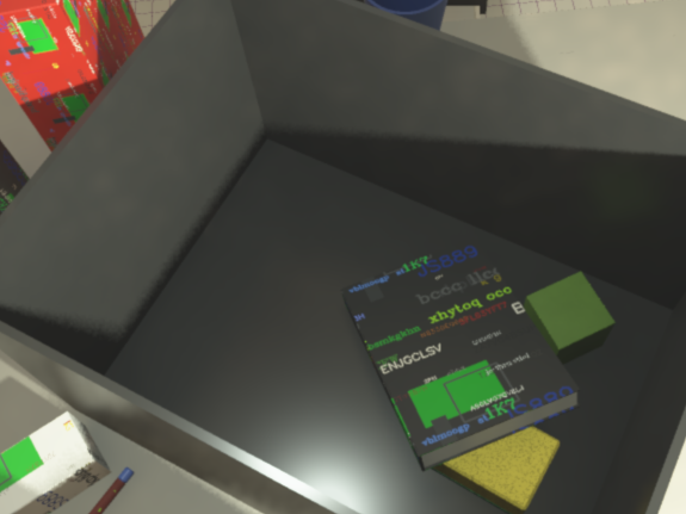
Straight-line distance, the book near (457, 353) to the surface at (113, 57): 332 mm.
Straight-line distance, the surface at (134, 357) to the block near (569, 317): 352 mm.
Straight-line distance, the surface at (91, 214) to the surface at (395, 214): 270 mm.
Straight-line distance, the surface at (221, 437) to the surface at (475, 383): 207 mm.
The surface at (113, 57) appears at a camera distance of 612 mm.
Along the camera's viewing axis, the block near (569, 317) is 621 mm out.
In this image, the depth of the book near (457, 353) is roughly 607 mm.
